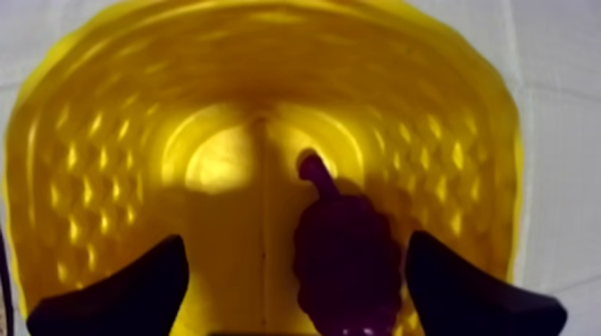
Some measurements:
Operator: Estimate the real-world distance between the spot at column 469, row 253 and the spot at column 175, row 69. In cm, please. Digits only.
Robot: 15.1
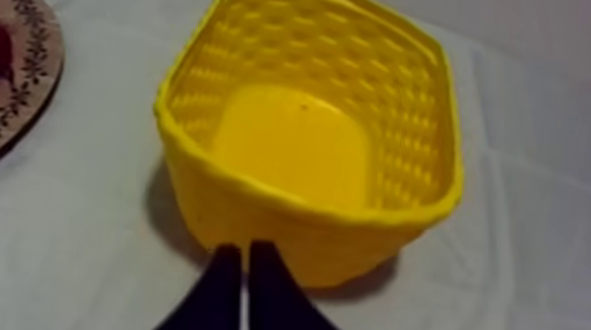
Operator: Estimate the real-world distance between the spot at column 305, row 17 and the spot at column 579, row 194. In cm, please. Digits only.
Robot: 34.0
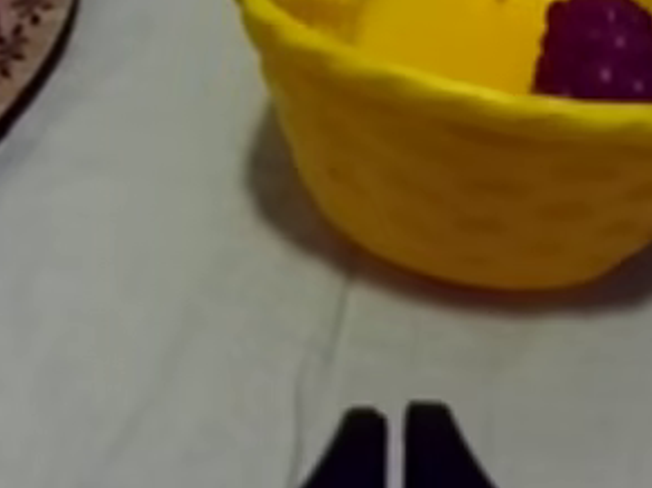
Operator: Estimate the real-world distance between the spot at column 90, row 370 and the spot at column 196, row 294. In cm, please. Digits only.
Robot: 4.8
